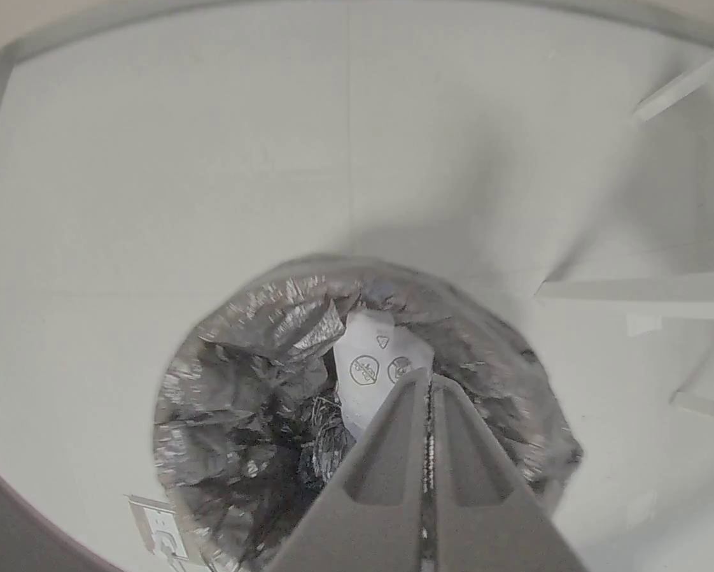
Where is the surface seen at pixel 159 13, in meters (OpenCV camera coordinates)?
(-0.383, -0.446, 0.422)

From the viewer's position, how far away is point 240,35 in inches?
16.32

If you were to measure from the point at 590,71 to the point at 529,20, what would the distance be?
143mm

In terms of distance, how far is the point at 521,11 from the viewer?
1.248ft

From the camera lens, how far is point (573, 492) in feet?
1.388

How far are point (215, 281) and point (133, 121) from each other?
289mm

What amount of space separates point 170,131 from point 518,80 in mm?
538

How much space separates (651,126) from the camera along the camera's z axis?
37.4 cm

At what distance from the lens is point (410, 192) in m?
0.412

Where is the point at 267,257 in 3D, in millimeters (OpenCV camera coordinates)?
(-116, -34, 427)

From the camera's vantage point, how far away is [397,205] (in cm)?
41.4

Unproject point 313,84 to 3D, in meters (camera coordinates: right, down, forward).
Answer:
(-0.072, -0.280, 0.412)

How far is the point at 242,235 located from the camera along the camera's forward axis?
428mm

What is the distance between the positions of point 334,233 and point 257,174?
0.133 metres

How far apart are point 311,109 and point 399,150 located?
137 millimetres

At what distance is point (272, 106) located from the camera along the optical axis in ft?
1.370

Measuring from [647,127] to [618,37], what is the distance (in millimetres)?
194

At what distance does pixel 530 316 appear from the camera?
411 millimetres
